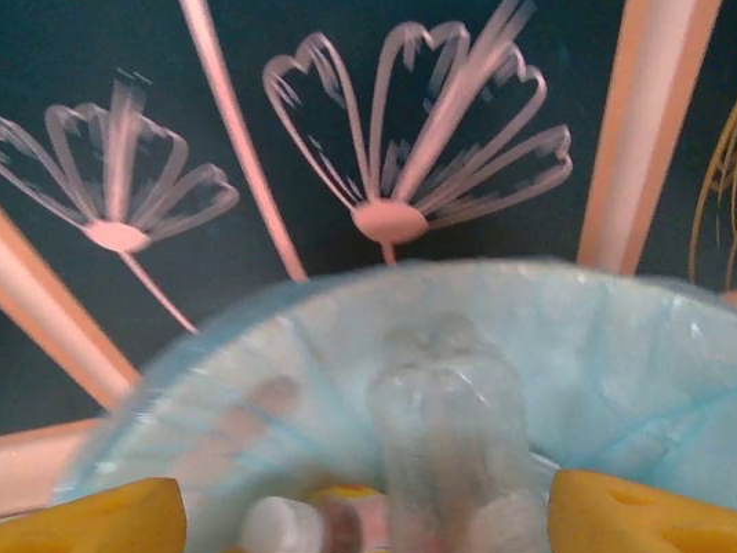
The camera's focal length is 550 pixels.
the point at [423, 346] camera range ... 0.22 m
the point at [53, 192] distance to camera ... 0.27 m
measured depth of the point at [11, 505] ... 0.49 m
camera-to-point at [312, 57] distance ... 0.24 m
